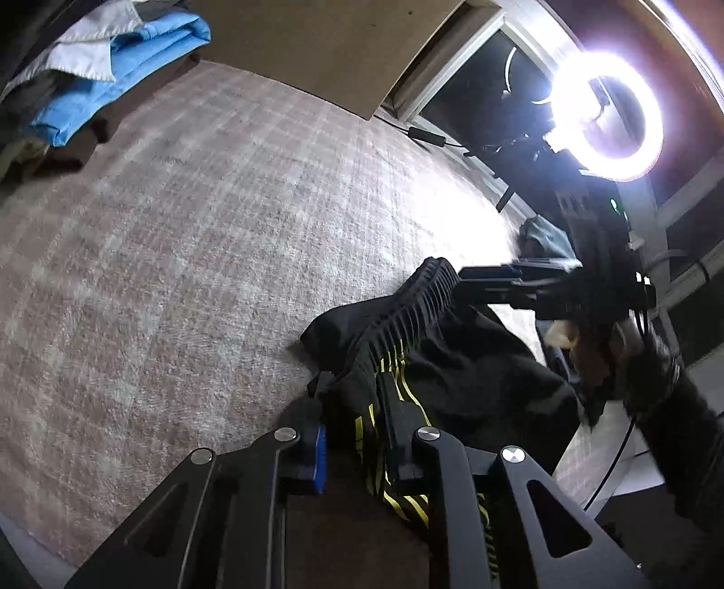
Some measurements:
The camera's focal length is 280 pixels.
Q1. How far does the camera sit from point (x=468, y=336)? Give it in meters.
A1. Roughly 0.192 m from the viewpoint.

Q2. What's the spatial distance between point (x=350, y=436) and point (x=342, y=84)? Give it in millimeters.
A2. Best guess: 439 mm.

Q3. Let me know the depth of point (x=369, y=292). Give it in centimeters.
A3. 19.4 cm from the camera.

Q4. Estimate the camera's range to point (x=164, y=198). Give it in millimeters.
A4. Looks like 142 mm.

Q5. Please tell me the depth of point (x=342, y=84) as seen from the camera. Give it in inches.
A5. Around 12.7 in.

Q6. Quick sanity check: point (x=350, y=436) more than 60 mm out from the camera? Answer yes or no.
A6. Yes.

